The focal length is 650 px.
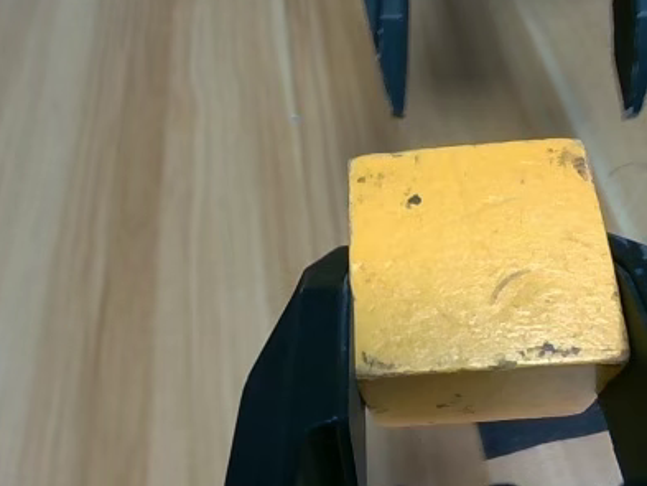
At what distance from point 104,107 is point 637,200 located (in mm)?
320

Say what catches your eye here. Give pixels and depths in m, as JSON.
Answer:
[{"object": "yellow block", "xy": [483, 271], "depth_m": 0.097}]

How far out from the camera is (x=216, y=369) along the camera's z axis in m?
0.30

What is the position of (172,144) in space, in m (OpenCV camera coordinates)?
(-0.087, -0.058, 0.387)

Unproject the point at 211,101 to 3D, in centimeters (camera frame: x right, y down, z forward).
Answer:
(-6.6, -8.5, 39.7)

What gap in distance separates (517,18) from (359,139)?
0.12m

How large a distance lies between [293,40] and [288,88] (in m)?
0.04

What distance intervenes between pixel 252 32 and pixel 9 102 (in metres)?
0.17

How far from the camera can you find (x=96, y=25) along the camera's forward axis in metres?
0.47

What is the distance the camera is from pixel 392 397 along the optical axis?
101mm

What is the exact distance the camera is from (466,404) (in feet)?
0.34

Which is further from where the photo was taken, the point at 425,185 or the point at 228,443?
the point at 228,443

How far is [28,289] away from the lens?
35.6cm

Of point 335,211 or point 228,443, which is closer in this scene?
point 228,443

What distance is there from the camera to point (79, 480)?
28.7 cm

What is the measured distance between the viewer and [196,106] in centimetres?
39.9

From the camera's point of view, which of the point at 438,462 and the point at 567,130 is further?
the point at 567,130

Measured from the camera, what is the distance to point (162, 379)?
303 millimetres
